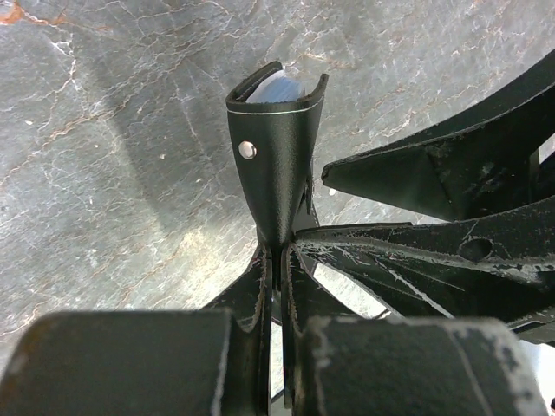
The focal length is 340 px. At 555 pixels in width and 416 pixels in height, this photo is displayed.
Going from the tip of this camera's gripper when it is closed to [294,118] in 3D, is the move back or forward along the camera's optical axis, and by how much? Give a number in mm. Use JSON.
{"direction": "back", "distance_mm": 34}

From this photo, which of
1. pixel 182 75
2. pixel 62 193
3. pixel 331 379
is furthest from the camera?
pixel 182 75

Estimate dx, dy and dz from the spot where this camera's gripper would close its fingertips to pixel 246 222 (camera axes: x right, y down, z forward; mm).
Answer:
(-23, -10, 86)

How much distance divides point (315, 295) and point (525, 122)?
0.10 meters

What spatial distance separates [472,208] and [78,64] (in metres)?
0.20

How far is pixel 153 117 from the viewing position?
188 millimetres

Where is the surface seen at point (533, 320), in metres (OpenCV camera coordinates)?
(0.080, 0.035, 0.106)

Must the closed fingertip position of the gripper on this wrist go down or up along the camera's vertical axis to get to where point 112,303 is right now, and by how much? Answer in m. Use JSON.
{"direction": "down", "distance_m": 0.035}

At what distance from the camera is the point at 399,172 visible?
0.521ft

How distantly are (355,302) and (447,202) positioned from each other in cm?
18.3

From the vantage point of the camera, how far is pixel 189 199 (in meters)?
0.21

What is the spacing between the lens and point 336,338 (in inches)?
1.26

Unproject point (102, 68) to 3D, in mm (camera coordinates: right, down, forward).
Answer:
(-90, -71, 169)

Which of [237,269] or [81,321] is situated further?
[237,269]

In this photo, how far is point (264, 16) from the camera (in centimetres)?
21.1

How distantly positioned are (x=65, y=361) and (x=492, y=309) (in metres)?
0.13

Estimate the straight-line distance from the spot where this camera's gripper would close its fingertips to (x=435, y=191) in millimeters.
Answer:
80

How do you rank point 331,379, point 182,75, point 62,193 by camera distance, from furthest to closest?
point 182,75 → point 62,193 → point 331,379

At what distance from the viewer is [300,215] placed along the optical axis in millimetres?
143

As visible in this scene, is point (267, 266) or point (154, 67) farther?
point (154, 67)

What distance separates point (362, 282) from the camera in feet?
0.51

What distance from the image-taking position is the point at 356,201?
29.3 centimetres

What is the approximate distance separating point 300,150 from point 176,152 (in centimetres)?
10.3

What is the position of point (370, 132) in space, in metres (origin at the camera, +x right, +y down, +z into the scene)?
(0.074, -0.065, 0.286)

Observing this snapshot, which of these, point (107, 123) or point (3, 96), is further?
point (107, 123)

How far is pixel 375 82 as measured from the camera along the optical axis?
0.909 ft

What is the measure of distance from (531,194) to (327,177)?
88 mm
